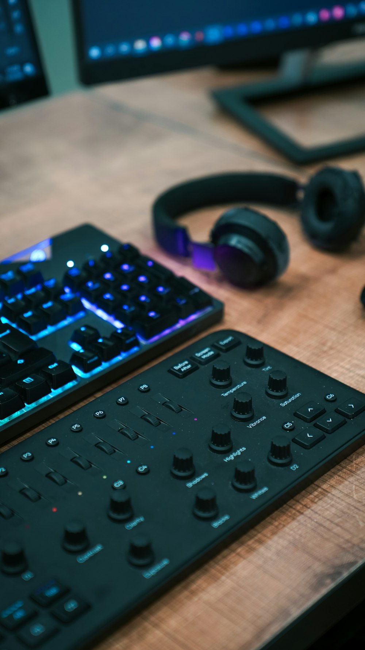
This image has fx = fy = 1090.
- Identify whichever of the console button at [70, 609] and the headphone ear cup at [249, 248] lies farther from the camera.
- The headphone ear cup
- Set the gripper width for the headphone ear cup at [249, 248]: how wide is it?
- 59 millimetres
